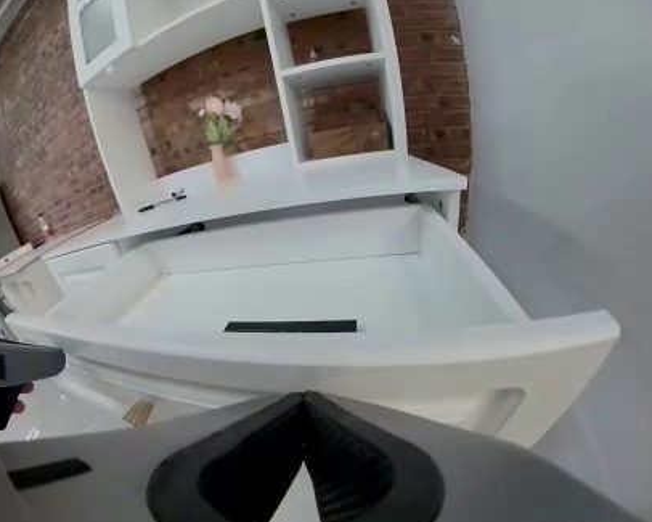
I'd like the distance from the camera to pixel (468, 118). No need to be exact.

76 cm, roughly.

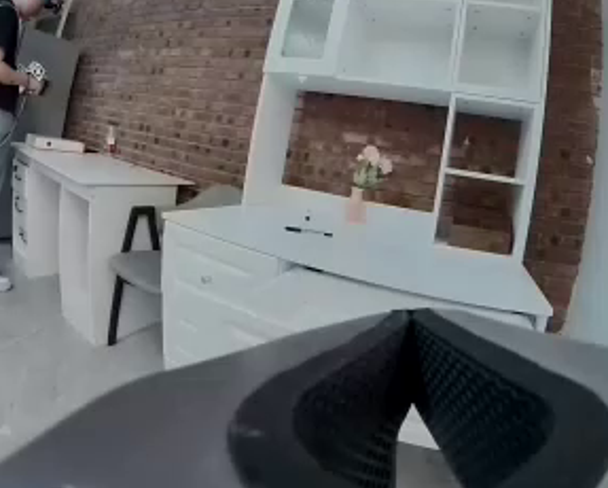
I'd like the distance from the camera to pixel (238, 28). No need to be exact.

149 cm, roughly.

